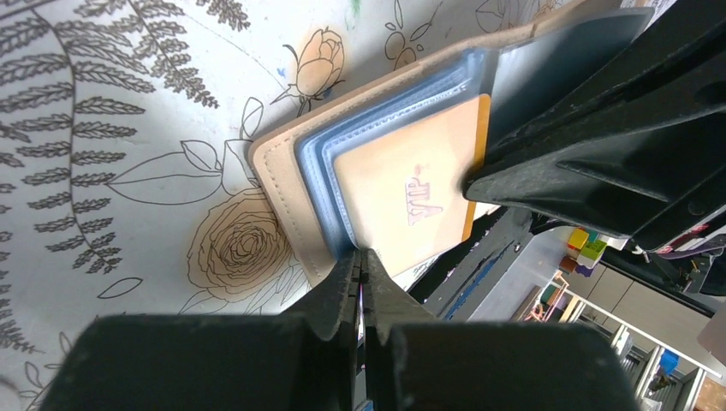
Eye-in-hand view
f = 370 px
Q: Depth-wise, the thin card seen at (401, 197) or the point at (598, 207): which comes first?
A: Looks like the thin card seen at (401, 197).
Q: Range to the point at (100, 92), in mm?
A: Close to 68 millimeters.
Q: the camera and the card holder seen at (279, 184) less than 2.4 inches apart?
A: No.
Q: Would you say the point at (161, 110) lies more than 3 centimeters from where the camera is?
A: Yes.
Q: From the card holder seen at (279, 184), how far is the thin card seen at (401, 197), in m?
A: ~0.046 meters
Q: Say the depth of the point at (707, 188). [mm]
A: Around 132 millimeters.
